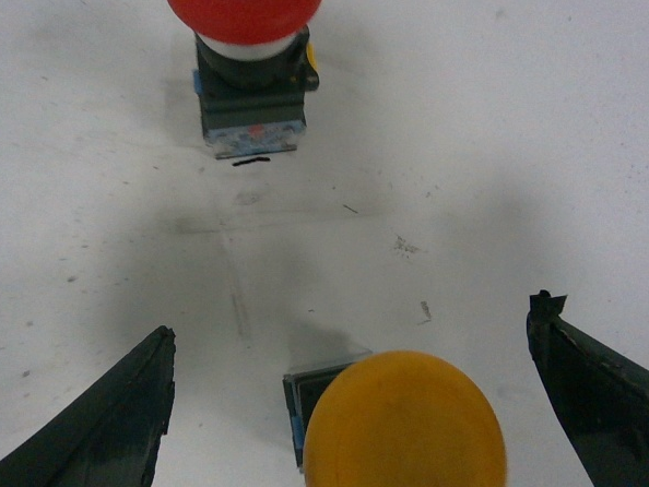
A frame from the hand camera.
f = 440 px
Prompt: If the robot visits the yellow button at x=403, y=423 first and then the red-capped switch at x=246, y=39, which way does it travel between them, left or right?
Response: left

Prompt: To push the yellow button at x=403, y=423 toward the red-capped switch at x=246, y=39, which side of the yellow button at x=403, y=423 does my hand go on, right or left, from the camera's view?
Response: right

